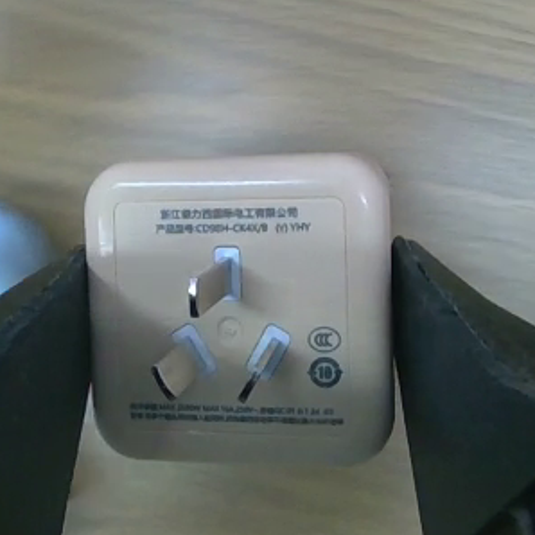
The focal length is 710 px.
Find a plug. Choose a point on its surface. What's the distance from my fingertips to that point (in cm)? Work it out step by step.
Where the fingertips would meet: pixel (246, 260), depth ≈ 14.9 cm
Plug: pixel (237, 311), depth ≈ 12.8 cm
Ahead = object depth - fingertip depth = 12.8 - 14.9 = -2.1 cm
Right of the fingertips ≈ -0.1 cm
Down from the fingertips ≈ 0.7 cm
Straight-line distance = √(ahead² + right² + down²) = √((-2.1)² + (-0.1)² + 0.7²) = 2.2 cm
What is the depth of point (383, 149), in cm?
19.1
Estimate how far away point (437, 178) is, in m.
0.188
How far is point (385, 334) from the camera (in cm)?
12.7
